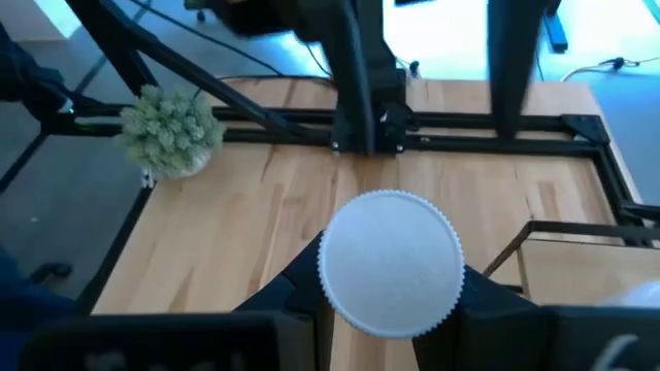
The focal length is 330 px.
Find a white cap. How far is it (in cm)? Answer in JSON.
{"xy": [390, 253], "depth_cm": 6.2}
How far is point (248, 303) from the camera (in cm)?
6.3
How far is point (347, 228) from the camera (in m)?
0.06
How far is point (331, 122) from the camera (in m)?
0.61
